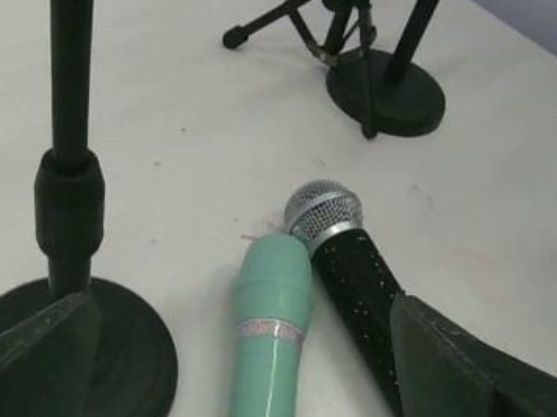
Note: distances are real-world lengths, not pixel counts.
(1) How far is the point at (285, 161) away from the point at (247, 310)? Use a full sentence.
Solution: The point at (247, 310) lies at a distance from the point at (285, 161) of about 172 mm.
(2) how far away is the point at (100, 399) from the camera in this shot
Use a full sentence.
Solution: The point at (100, 399) sits 292 mm from the camera.
(3) If I drew a straight line from the point at (100, 399) to the point at (542, 384), how long would it be? Use a full sentence.
Solution: The real-world distance between the point at (100, 399) and the point at (542, 384) is approximately 248 mm.
(4) If you measured straight from the point at (440, 267) to the point at (365, 0) with a ruler, what would you get? Use a full sentence.
Solution: The distance separating the point at (440, 267) and the point at (365, 0) is roughly 221 mm.
(5) what is distance of the point at (285, 161) to the camera
Use a full sentence.
Solution: In this image, the depth of the point at (285, 161) is roughly 468 mm.
